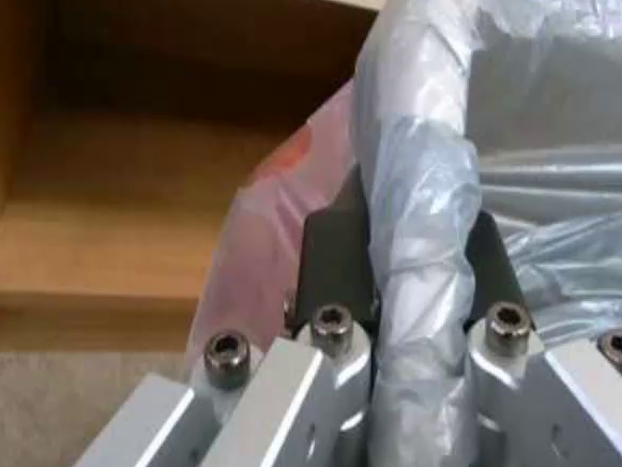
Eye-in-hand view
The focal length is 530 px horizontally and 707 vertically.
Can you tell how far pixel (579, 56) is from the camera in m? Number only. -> 0.121
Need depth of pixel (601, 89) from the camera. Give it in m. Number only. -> 0.128
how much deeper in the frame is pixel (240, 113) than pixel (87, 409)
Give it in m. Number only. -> 0.167
